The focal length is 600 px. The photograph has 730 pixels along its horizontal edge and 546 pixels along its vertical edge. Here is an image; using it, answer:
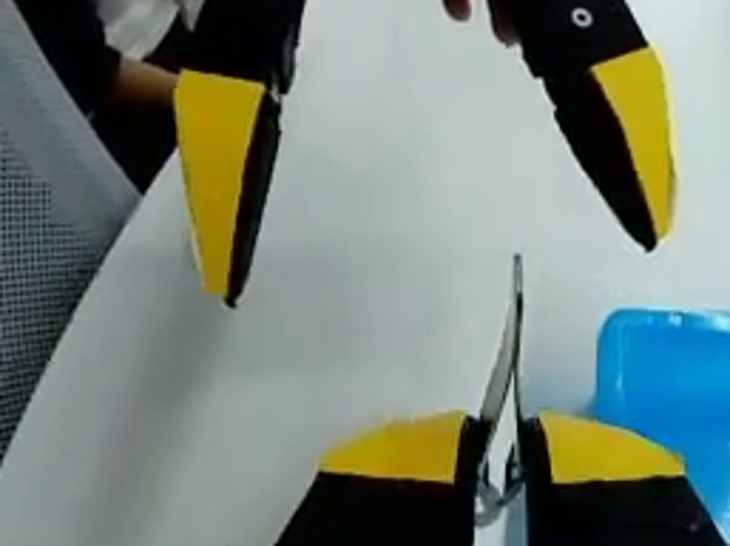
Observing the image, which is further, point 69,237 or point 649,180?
point 69,237

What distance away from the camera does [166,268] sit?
28.9 cm

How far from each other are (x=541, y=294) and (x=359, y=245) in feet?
0.290

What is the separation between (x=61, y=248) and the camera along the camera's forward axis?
11.69 inches

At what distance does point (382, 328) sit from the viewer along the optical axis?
26.0cm

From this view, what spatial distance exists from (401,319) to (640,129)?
0.150m

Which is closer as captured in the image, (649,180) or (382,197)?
(649,180)

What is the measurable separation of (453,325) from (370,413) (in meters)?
0.054

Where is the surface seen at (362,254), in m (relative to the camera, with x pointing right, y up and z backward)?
(-0.001, 0.009, -0.286)

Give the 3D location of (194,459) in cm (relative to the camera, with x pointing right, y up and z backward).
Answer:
(-7.1, -7.6, -22.8)

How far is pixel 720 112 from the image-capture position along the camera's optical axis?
32.8cm

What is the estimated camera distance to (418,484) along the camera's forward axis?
0.288ft

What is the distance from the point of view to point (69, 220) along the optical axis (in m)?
0.301

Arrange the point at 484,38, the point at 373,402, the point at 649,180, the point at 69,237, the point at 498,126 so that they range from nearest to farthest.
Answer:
the point at 649,180
the point at 373,402
the point at 69,237
the point at 498,126
the point at 484,38

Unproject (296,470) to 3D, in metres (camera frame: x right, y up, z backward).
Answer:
(-0.029, -0.076, -0.223)

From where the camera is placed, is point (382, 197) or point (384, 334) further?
point (382, 197)

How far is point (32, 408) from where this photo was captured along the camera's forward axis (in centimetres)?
24.3

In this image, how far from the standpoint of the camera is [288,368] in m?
0.251

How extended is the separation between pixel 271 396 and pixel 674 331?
0.516 ft

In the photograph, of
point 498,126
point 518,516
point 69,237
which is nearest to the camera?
point 518,516

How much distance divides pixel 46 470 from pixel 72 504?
21mm

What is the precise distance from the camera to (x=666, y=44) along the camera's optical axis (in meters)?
0.383

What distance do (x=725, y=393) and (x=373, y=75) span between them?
285 millimetres
